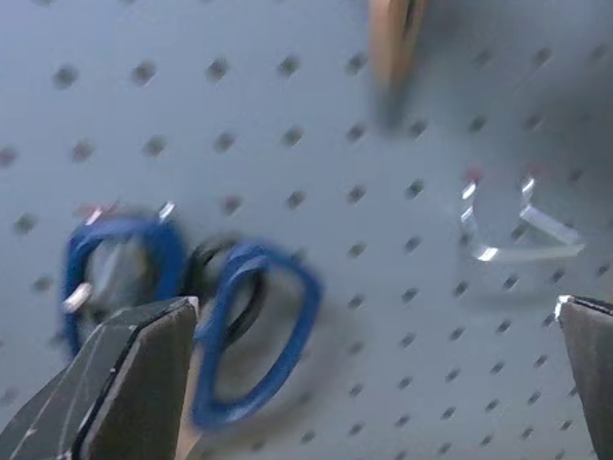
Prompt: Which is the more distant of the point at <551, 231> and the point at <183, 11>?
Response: The point at <551, 231>

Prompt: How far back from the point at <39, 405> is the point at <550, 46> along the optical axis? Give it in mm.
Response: Roughly 131 mm

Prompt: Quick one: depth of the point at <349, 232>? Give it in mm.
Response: Roughly 212 mm

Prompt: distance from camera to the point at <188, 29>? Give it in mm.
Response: Roughly 178 mm

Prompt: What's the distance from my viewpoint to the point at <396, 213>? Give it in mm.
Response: Roughly 213 mm

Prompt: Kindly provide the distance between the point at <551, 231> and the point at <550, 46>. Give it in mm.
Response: Roughly 76 mm

